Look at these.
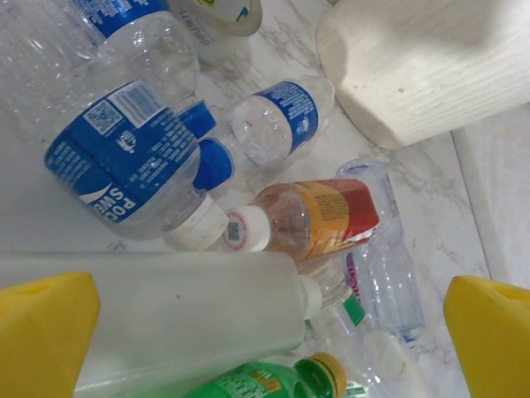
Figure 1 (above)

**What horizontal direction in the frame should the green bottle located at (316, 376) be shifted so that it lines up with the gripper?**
left

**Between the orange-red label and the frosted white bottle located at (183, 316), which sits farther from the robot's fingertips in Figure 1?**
the orange-red label

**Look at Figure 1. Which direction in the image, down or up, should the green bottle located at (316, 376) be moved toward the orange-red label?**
up

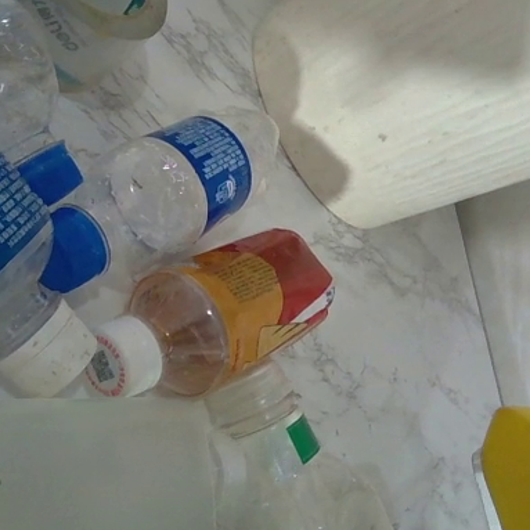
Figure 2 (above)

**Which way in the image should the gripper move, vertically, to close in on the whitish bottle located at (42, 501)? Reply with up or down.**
down

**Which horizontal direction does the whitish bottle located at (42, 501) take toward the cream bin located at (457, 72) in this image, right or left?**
right

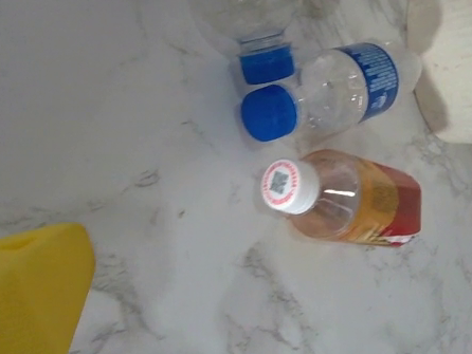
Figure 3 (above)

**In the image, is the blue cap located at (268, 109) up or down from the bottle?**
up

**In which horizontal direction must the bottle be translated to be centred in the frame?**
left

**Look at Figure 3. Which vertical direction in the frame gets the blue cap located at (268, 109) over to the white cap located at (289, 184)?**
down

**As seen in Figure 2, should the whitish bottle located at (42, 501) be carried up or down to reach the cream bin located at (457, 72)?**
up

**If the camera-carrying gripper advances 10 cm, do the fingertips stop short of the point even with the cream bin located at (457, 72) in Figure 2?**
yes

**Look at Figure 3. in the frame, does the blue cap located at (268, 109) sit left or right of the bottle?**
left

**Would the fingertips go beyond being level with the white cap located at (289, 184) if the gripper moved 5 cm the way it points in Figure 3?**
no

